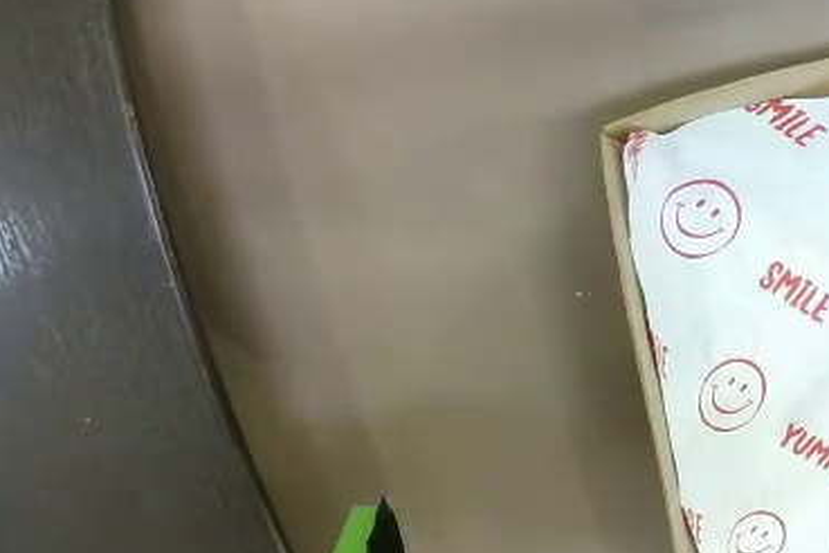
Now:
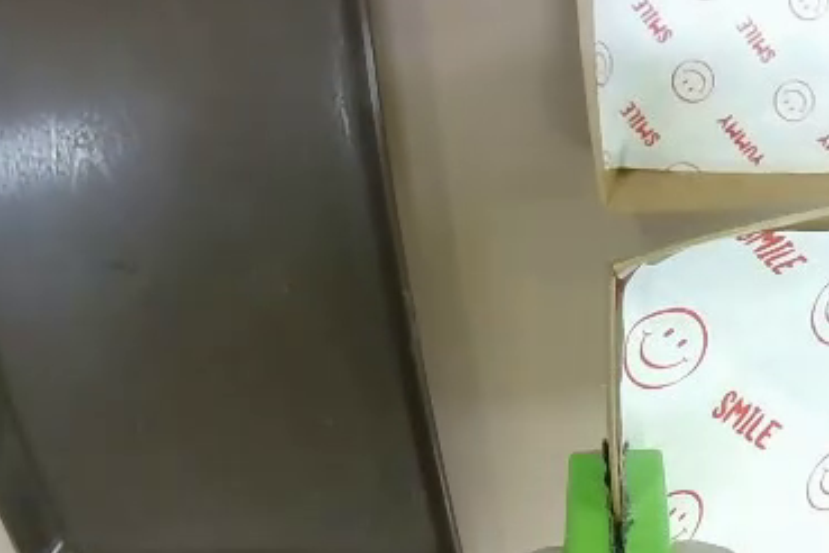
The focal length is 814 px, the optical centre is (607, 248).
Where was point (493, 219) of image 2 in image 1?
out of view
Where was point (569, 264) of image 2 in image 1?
[467, 28]
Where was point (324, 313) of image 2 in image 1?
[45, 205]
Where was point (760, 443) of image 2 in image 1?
moved
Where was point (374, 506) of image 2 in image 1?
out of view
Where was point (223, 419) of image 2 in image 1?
out of view
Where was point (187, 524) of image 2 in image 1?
out of view
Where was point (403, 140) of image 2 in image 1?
out of view
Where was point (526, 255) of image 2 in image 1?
[380, 22]
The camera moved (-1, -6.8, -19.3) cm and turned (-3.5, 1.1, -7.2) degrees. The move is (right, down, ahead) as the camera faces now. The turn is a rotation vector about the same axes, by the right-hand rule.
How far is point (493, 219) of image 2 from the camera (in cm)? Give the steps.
In image 1: out of view, so can't triangulate
Depth ≈ 35.1 cm
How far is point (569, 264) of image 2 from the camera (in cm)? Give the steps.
In image 1: (467, 28)
Lens distortion: small
With the camera's turn undone = (467, 28) rotated by (3.5, -1.1, 7.2) degrees = (481, -44)
Disparity in y = -44 - 264 = -308 px
Pixels from centre = -44 - 248 = -292 px
Depth = (focal length · move down - pixels from centre · move ahead) / disparity = (814 · (-6.8) - (-292) · (-19.3)) / (-308) = (-5535.2 - 5635.6) / (-308) = -11170.8 / (-308) = 36.3 cm
